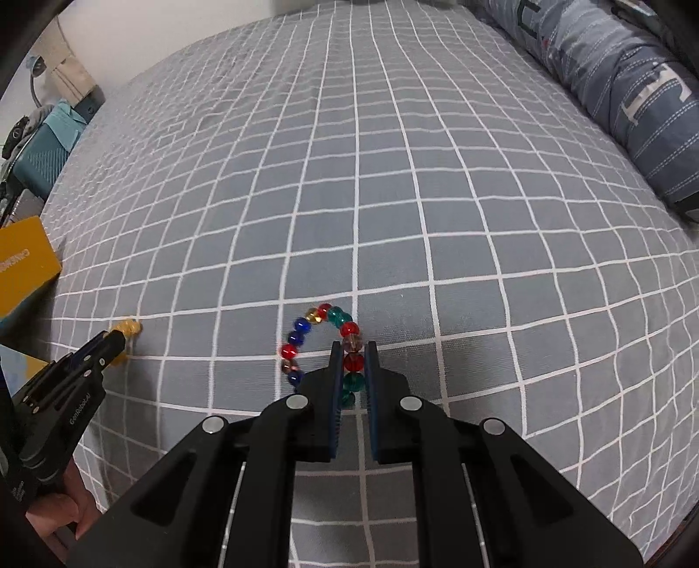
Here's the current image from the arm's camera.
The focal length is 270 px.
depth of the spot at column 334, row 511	0.116 m
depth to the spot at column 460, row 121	0.254 m
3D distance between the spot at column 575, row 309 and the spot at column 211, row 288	0.274 m
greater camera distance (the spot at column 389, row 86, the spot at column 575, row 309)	The spot at column 389, row 86
